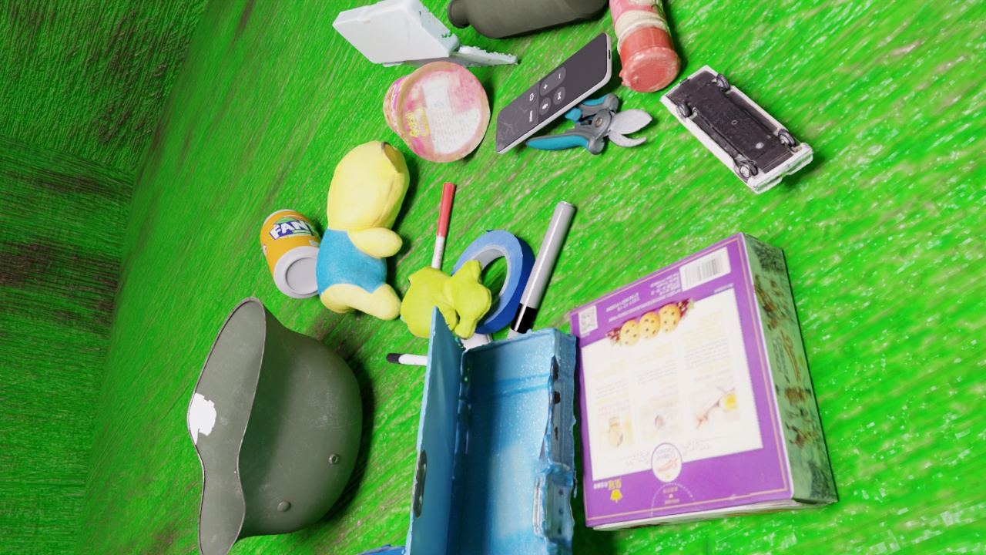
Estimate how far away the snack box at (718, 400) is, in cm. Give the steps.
Edge pixels: (724, 239), (754, 513)
Actual span ≈ 16.5 cm
Span in pixels = √((754 − 724)² + (513 − 239)²) = 276 px
Focal length ≈ 710 px
Distance = focal length × actual span ÷ span in pixels = 710 × 16.5 ÷ 276 = 42.4 cm
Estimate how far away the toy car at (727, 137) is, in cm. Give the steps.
Edge pixels: (686, 78), (790, 175)
Actual span ≈ 8.8 cm
Span in pixels = √((790 − 686)² + (175 − 78)²) = 142 px
Distance = focal length × actual span ÷ span in pixels = 710 × 8.8 ÷ 142 = 44.0 cm
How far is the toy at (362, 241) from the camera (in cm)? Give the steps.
Edge pixels: (370, 141), (357, 310)
Actual span ≈ 19.6 cm
Span in pixels = √((370 − 357)² + (310 − 141)²) = 169 px
Distance = focal length × actual span ÷ span in pixels = 710 × 19.6 ÷ 169 = 82.3 cm
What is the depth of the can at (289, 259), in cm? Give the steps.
Edge pixels: (289, 209), (289, 297)
Actual span ≈ 12.2 cm
Span in pixels = 297 − 209 = 88 px
Distance = focal length × actual span ÷ span in pixels = 710 × 12.2 ÷ 88 = 98.4 cm
